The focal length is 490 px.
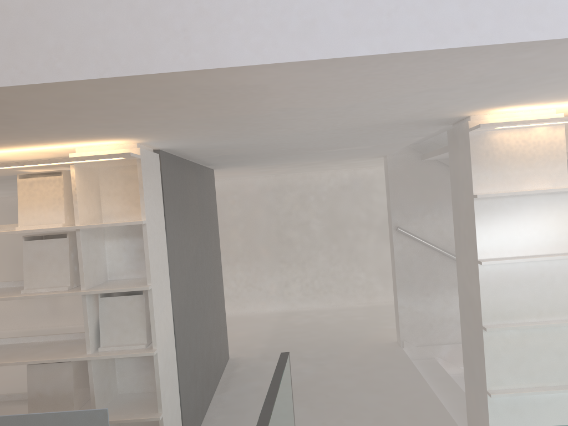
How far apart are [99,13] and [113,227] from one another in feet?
5.64

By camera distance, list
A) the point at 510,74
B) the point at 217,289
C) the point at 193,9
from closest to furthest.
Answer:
the point at 193,9 < the point at 510,74 < the point at 217,289

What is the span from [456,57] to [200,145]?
1.74 metres

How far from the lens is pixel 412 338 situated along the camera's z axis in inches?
184

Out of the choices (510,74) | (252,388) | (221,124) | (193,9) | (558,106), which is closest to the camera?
(193,9)

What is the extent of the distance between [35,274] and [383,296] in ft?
16.0

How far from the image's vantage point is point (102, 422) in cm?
134

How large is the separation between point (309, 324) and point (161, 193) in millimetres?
3441

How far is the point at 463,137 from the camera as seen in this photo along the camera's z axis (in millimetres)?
2515

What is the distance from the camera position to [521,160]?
244 centimetres

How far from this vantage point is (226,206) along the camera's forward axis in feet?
21.8

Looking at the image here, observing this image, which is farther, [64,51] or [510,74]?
[510,74]

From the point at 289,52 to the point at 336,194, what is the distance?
5389 mm

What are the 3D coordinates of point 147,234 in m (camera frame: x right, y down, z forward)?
(-0.69, 0.11, 2.49)

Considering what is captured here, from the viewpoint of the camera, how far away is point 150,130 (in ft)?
7.05

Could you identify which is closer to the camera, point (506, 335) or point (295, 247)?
point (506, 335)

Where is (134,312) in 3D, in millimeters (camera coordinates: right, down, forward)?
(-783, 521, 2576)

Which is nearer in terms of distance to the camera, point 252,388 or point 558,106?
point 558,106

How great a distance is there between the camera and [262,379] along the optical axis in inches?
162

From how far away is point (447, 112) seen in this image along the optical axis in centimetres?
231

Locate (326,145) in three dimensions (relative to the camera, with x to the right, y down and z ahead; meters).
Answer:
(0.28, -0.46, 3.30)

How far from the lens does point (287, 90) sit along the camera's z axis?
1578 mm

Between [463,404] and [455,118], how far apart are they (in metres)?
2.22
